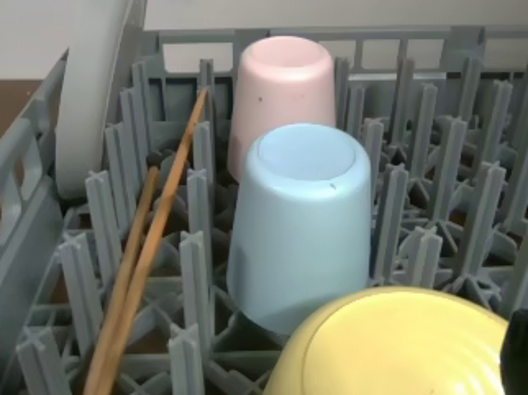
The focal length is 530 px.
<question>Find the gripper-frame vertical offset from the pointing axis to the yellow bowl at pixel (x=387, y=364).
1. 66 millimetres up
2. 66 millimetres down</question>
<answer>2</answer>
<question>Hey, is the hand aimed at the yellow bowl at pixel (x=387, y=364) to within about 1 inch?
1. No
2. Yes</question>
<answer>1</answer>
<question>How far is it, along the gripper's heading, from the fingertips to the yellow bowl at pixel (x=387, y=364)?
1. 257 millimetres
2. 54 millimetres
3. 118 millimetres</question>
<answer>2</answer>
